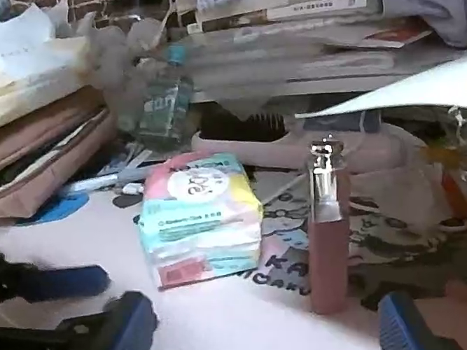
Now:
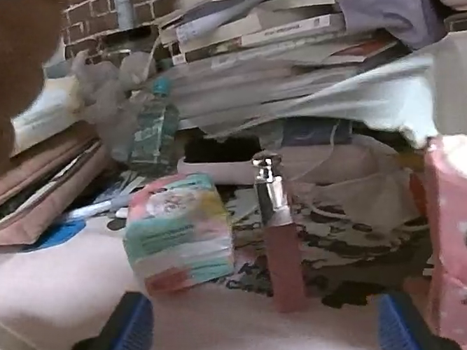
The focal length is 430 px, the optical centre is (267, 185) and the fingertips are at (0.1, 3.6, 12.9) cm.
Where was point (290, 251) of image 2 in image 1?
[338, 249]
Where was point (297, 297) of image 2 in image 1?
[338, 297]
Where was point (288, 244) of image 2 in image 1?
[337, 241]
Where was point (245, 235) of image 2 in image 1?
[270, 223]
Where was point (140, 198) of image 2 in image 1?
[159, 175]
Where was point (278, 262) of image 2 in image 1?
[322, 259]
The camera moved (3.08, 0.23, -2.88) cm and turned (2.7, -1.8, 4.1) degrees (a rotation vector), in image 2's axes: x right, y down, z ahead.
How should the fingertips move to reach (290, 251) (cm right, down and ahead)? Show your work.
Same point in image 1: (338, 249)
Lens distortion: small
Corrected for the turn = (338, 249) rotated by (-2.7, 1.8, -4.1) degrees = (358, 264)
Disparity in x = 358 - 290 = 68 px
Pixels from centre = 358 - 267 = 91 px
Depth = (focal length * move right - pixels from centre * move ahead) / disparity = (430 * 3.08 - 91 * (-2.88)) / 68 = (1324.4 - (-262.08)) / 68 = 1586.48 / 68 = 23.3 cm
Right of the camera = (x - centre x) * depth / focal length = (290 - 267) * 23.3 / 430 = 1.2 cm
Down from the camera = (y - centre y) * depth / focal length = (251 - 185) * 23.3 / 430 = 3.6 cm
Offset = (right, down, depth) - fingertips = (1.2, 3.6, 23.3) - (0.1, 3.6, 12.9) = (1.1, 0.0, 10.4) cm
If I closed now, would that point be between the fingertips? no
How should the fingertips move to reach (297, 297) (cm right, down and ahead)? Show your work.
Same point in image 1: (338, 297)
Lens distortion: small
Corrected for the turn = (338, 297) rotated by (-2.7, 1.8, -4.1) degrees = (362, 314)
Disparity in x = 362 - 297 = 65 px
Pixels from centre = 362 - 267 = 95 px
Depth = (focal length * move right - pixels from centre * move ahead) / disparity = (430 * 3.08 - 95 * (-2.88)) / 65 = (1324.4 - (-273.6)) / 65 = 1598 / 65 = 24.6 cm
Right of the camera = (x - centre x) * depth / focal length = (297 - 267) * 24.6 / 430 = 1.7 cm
Down from the camera = (y - centre y) * depth / focal length = (297 - 185) * 24.6 / 430 = 6.4 cm
Offset = (right, down, depth) - fingertips = (1.7, 6.4, 24.6) - (0.1, 3.6, 12.9) = (1.6, 2.8, 11.7) cm
If I closed now, would that point be between the fingertips? no
